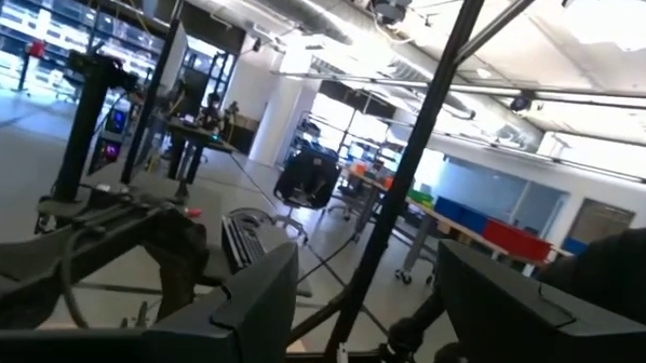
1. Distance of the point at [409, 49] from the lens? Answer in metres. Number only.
4.62
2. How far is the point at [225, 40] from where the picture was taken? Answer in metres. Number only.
5.39
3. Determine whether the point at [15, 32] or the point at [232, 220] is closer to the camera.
point at [232, 220]
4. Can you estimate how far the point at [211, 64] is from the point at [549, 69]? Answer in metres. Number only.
4.58
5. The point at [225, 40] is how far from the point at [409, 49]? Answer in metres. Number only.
2.76
